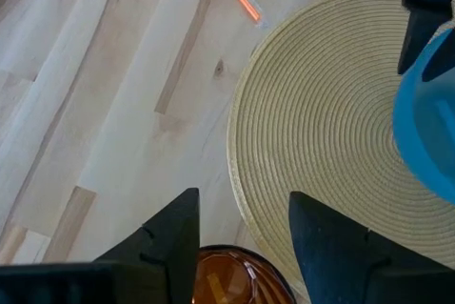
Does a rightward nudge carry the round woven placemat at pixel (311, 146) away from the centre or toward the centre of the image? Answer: away from the centre
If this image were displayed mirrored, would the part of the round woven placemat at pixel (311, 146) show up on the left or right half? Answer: left
